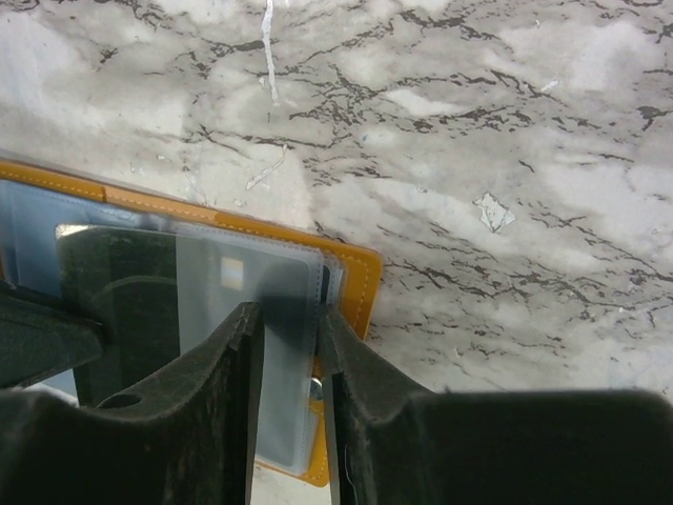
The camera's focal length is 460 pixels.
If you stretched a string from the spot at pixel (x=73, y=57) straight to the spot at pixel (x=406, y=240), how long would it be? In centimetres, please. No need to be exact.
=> 13 centimetres
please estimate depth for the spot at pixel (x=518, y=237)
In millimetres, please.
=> 134 millimetres
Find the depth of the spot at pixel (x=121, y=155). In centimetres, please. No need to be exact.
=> 15 centimetres
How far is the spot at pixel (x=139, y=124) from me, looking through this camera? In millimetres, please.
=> 149 millimetres
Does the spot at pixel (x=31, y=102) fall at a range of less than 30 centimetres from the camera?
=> yep
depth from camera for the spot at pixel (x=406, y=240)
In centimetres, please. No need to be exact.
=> 14 centimetres
